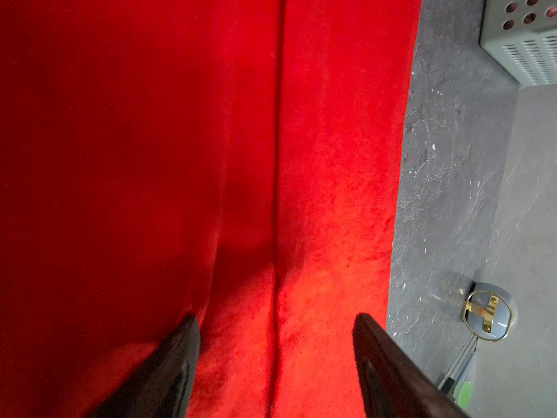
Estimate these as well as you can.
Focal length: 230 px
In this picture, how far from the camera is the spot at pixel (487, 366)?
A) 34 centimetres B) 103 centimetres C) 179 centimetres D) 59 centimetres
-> D
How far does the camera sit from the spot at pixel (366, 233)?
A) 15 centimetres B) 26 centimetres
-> A
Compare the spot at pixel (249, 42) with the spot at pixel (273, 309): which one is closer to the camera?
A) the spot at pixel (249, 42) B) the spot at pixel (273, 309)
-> A
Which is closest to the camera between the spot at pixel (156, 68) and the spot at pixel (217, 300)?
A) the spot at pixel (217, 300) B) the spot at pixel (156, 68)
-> B
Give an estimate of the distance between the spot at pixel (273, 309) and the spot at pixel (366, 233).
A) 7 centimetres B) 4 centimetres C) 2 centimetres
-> A
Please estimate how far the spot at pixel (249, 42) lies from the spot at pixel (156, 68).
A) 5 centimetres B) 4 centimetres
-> B
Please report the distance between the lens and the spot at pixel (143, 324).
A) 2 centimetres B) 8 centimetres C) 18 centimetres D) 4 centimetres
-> B
